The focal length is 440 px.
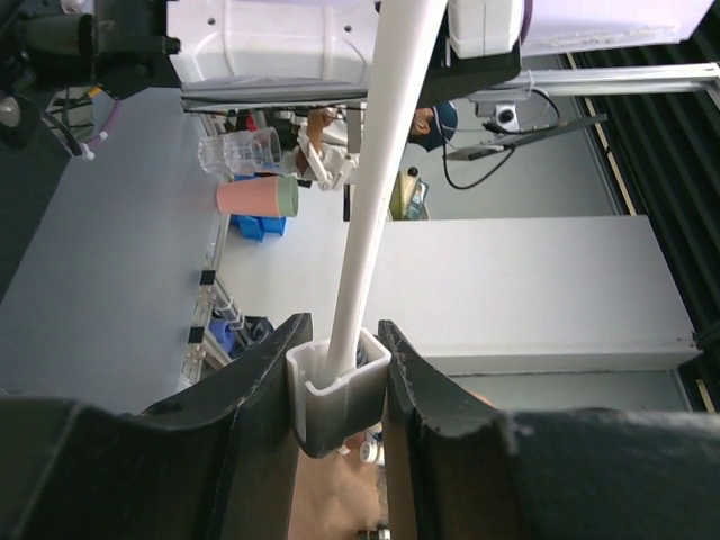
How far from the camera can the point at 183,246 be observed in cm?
75.8

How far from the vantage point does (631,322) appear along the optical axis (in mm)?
2704

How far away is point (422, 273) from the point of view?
110.57 inches

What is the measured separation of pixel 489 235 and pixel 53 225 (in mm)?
2790

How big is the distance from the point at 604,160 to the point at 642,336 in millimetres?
1480

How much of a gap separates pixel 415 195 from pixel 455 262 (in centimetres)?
58.5

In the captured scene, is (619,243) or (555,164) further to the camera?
(555,164)

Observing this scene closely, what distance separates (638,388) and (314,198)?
2442 mm

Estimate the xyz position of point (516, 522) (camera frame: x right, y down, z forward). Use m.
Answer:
(0.010, 0.016, 0.029)

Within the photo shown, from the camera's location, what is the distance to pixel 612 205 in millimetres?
3220

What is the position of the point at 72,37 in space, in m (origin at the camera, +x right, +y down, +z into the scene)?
(-0.254, -0.212, 0.390)

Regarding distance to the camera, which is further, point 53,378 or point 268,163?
point 268,163

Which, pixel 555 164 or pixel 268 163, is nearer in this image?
pixel 268 163

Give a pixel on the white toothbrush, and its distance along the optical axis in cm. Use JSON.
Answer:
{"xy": [371, 215], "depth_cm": 8.3}

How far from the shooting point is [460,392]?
85mm

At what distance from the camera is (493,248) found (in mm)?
2910

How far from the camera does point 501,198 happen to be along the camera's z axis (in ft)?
10.581

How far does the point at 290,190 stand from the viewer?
91.8 centimetres
